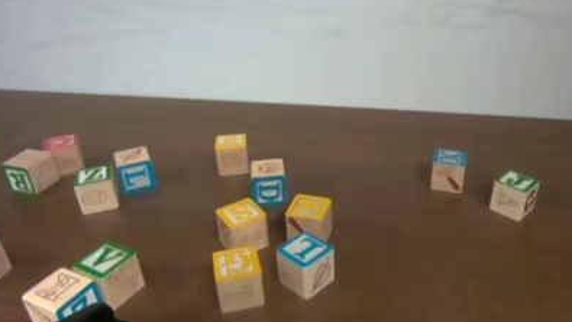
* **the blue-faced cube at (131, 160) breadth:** 3 centimetres.
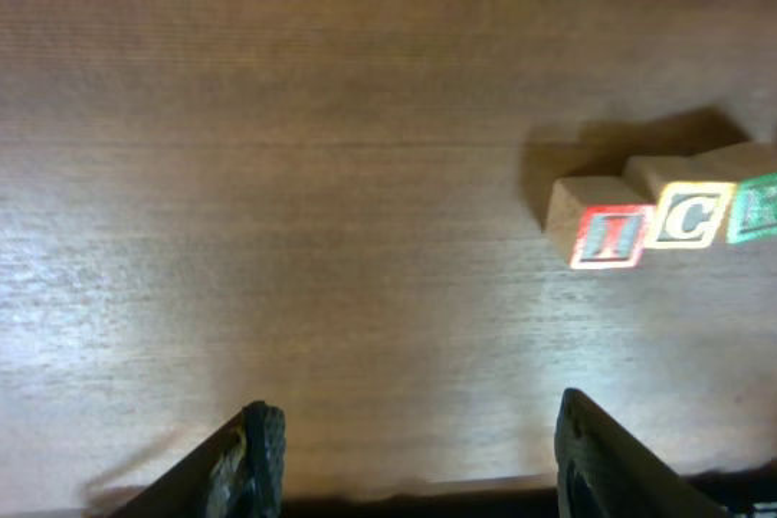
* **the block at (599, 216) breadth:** 4 centimetres.
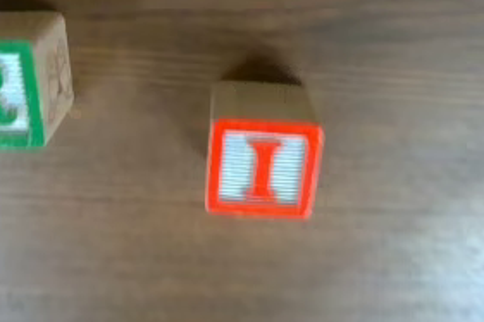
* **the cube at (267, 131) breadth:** 3 centimetres.
